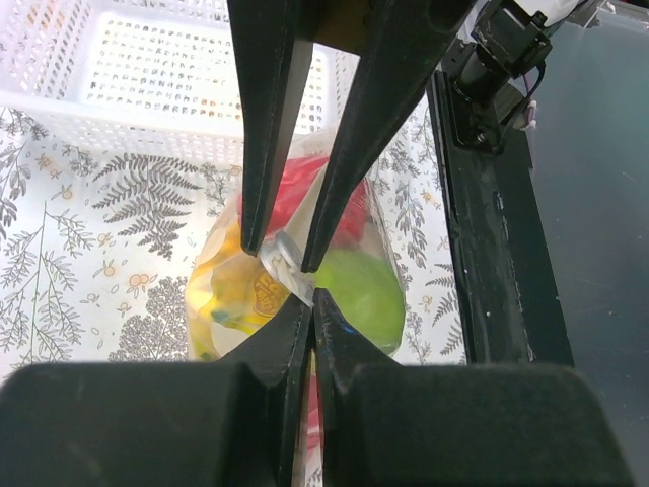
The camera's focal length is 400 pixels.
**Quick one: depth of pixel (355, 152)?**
Around 0.103 m

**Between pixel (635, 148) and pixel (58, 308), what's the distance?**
Around 0.788 m

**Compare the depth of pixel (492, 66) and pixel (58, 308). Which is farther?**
Pixel (492, 66)

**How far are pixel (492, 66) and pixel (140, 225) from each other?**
Around 0.456 m

